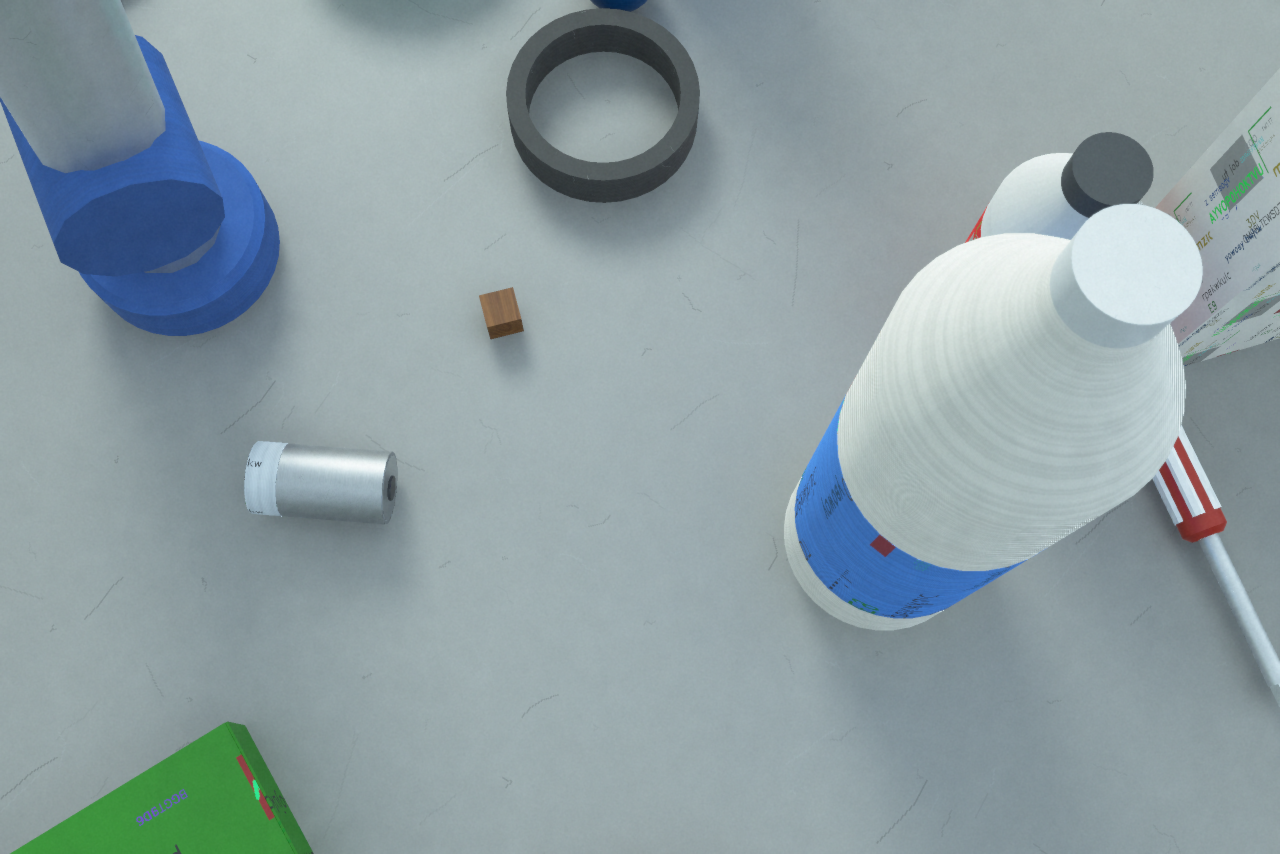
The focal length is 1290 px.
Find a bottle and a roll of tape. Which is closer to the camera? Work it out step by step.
Bottle: pixel (996, 415), depth ≈ 33.8 cm
Roll of tape: pixel (603, 38), depth ≈ 65.2 cm
Comparison: 33.8 < 65.2
Closer: bottle
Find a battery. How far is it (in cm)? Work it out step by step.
Pixel: (321, 482)
Edges: (245, 476), (396, 488)
Size in pixels = √((396 − 245)² + (488 − 476)²) = 151 px
Physical size ≈ 6.5 cm
Distance from the camera = focal length × physical size ÷ size in pixels = 1290 × 6.5 ÷ 151 = 55.5 cm
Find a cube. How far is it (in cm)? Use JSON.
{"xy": [501, 313], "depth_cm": 60.5}
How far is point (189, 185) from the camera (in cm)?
51.3
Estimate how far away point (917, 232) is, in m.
0.637
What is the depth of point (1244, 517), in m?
0.599
